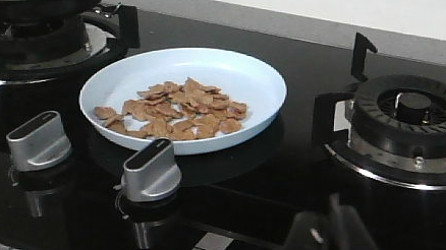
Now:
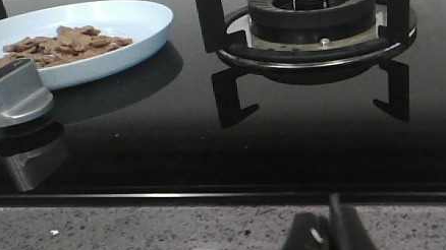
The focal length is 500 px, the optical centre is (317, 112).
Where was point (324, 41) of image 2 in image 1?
[419, 159]
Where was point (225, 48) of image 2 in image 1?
[328, 142]
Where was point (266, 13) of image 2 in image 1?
[371, 119]
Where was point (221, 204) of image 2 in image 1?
out of view
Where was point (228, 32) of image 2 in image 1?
[334, 129]
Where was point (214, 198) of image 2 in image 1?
out of view
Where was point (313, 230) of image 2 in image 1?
on the gripper
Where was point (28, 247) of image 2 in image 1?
out of view
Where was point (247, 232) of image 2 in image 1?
out of view
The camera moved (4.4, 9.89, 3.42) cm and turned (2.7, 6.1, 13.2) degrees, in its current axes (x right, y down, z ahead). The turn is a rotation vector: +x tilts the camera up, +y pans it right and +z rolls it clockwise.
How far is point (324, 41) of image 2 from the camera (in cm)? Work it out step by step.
Same point in image 1: (419, 159)
Lens distortion: small
With the camera's turn undone = (419, 159) rotated by (-2.7, -6.1, -13.2) degrees = (376, 163)
Disparity in y = 163 − 41 = 122 px
Pixels from centre = 163 − 112 = 51 px
Depth = (focal length × move down − pixels from centre × move ahead) ÷ disparity = (500 × 9.89 − 51 × 3.42) ÷ 122 = (4945 − 174.42) ÷ 122 = 4770.58 ÷ 122 = 39.1 cm
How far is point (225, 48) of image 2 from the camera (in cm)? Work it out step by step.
Same point in image 1: (328, 142)
Lens distortion: small
With the camera's turn undone = (328, 142) rotated by (-2.7, -6.1, -13.2) degrees = (284, 168)
Disparity in y = 168 − 48 = 120 px
Pixels from centre = 168 − 112 = 56 px
Depth = (focal length × move down − pixels from centre × move ahead) ÷ disparity = (500 × 9.89 − 56 × 3.42) ÷ 120 = (4945 − 191.52) ÷ 120 = 4753.48 ÷ 120 = 39.6 cm
